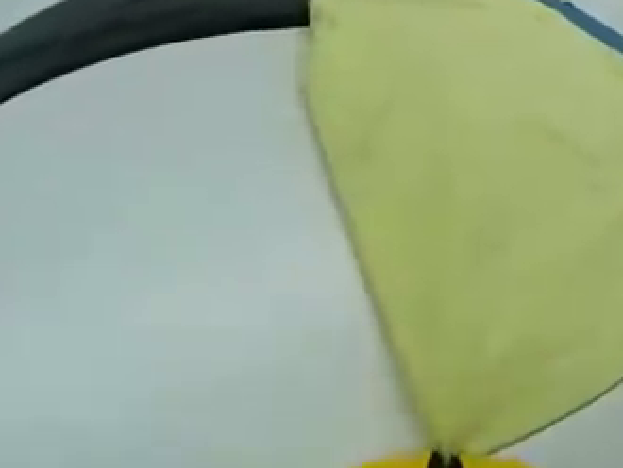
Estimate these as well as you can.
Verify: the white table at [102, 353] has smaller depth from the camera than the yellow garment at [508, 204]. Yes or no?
yes
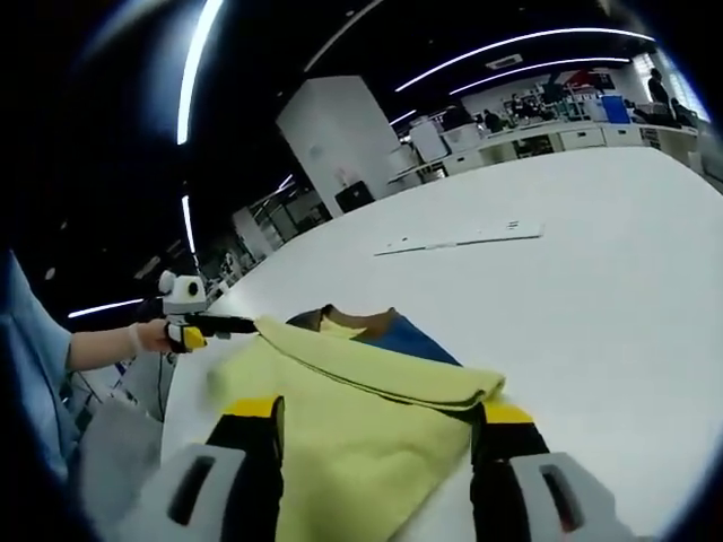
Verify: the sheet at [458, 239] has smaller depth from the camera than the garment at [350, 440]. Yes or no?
no
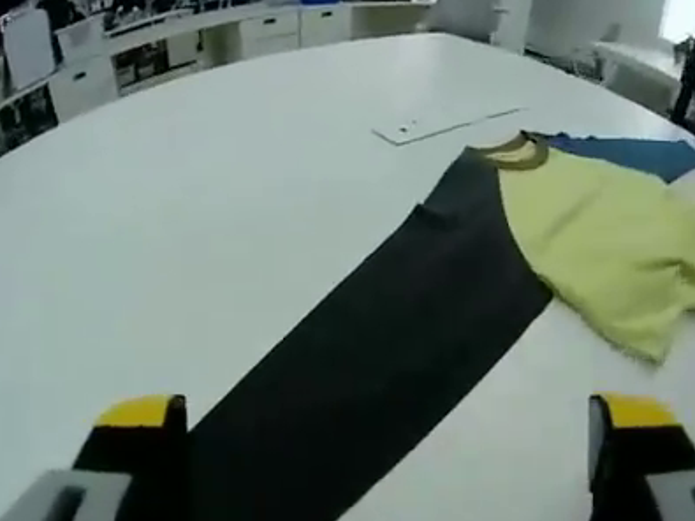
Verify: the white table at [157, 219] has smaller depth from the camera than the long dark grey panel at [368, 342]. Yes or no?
no
